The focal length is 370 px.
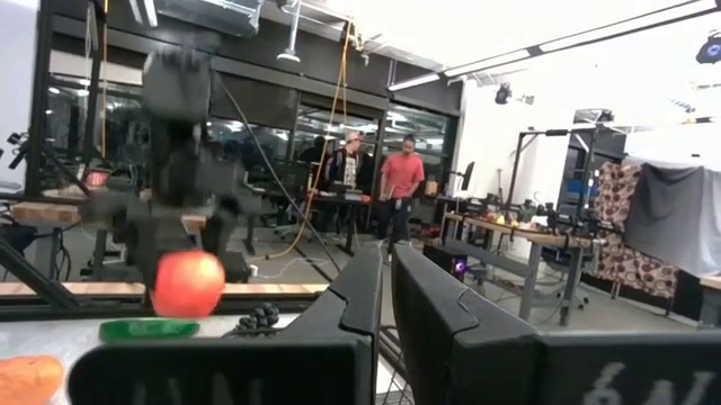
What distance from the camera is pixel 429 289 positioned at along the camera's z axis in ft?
0.239

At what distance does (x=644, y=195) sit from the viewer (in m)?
1.592

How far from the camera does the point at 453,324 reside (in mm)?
60

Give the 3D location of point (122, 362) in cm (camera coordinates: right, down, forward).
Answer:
(-2.2, 1.5, 3.3)

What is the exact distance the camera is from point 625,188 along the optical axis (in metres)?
1.609

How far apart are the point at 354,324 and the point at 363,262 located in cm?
2.9

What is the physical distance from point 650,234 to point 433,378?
195.0 centimetres

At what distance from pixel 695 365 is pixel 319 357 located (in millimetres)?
36

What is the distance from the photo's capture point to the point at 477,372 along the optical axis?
0.158 feet

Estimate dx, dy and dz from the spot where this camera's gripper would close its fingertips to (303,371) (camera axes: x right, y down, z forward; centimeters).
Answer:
(-1.5, -0.3, -7.6)

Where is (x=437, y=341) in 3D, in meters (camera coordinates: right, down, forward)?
(0.014, 0.025, 0.064)

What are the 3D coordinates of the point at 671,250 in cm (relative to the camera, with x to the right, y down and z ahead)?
(131.6, 21.5, 149.0)

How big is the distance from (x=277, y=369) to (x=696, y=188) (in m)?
2.021

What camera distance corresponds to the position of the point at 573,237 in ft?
4.285

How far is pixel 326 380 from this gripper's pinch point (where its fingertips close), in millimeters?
77

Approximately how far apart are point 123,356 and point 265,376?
0.53 inches

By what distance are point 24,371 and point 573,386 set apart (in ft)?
1.418

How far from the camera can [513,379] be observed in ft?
0.127

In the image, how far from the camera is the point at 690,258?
1449 mm

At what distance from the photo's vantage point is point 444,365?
60mm
